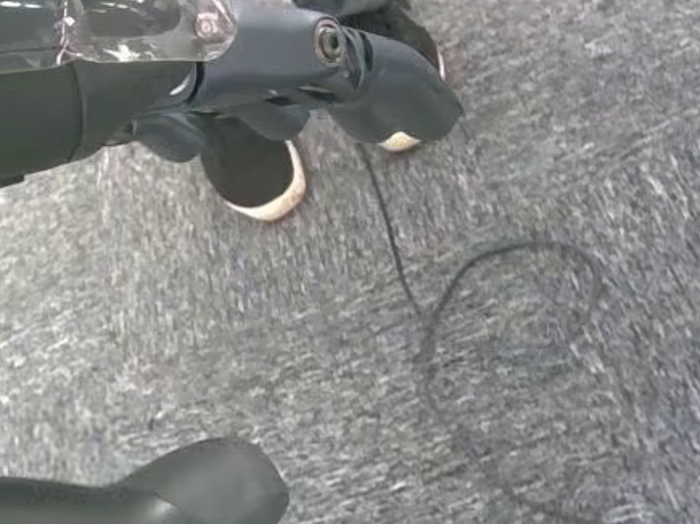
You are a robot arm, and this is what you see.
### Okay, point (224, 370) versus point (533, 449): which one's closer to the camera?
point (533, 449)

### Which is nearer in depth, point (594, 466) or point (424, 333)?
point (594, 466)

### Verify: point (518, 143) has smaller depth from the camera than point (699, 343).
no

